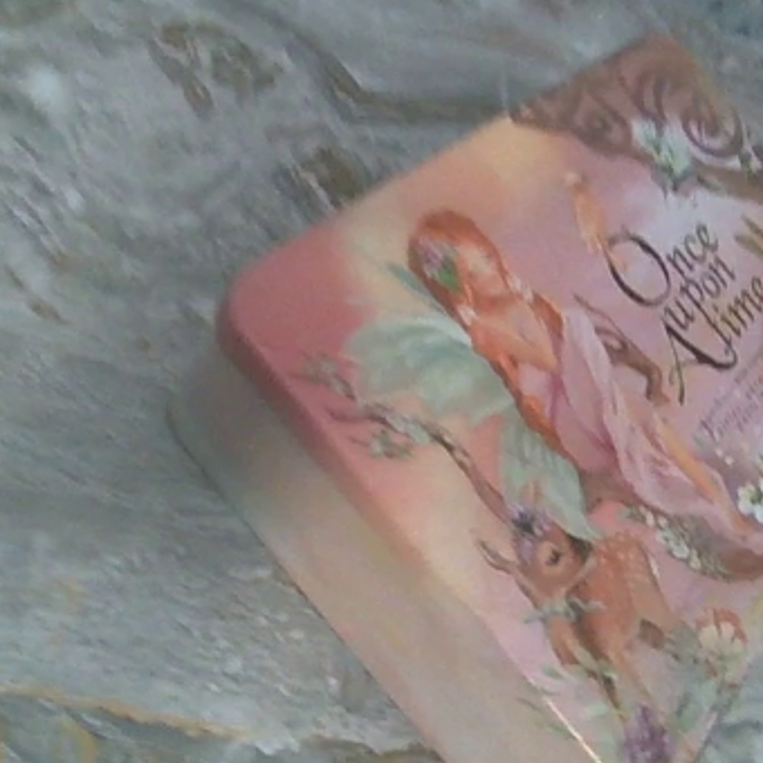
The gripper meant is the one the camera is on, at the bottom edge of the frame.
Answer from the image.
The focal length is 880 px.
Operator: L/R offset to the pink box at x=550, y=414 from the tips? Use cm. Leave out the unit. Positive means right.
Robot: 3.8
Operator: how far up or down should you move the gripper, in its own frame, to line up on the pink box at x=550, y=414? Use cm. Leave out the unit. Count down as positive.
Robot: 4.3
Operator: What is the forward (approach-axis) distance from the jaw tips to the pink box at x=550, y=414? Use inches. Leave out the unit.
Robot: 6.4
